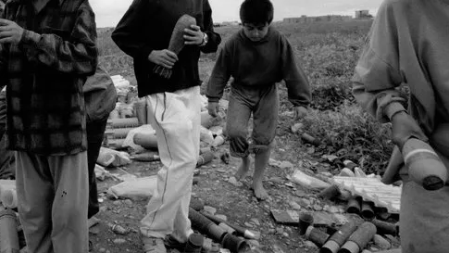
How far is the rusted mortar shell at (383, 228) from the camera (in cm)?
409.0
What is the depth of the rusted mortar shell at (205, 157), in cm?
552.1
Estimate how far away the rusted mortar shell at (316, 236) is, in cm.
382.2
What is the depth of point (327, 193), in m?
4.754
